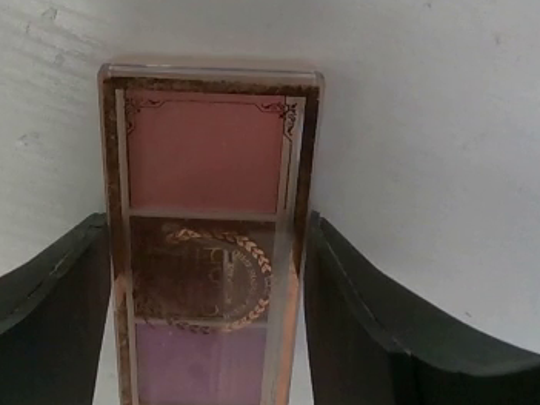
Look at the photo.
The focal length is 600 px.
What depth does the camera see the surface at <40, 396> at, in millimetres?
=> About 88 millimetres from the camera.
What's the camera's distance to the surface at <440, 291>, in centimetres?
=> Looks like 16.5 centimetres.
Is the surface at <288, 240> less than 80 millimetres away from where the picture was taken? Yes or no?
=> No
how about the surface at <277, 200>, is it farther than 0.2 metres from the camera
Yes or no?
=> No
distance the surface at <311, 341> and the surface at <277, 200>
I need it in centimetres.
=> I'd say 3.1 centimetres.
